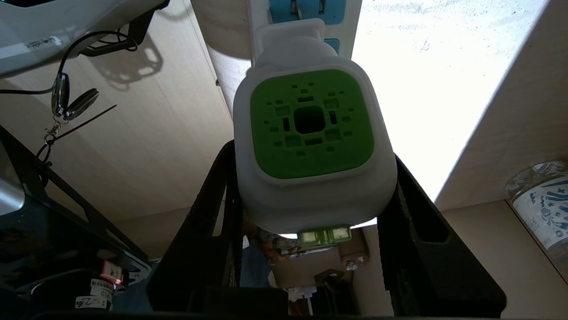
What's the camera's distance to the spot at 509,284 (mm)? 325
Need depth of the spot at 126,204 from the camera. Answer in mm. 1567
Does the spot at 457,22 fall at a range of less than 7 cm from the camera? No.
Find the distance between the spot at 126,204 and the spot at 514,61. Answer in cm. 173.3
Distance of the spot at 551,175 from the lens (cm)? 32.2
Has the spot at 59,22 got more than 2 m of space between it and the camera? No.
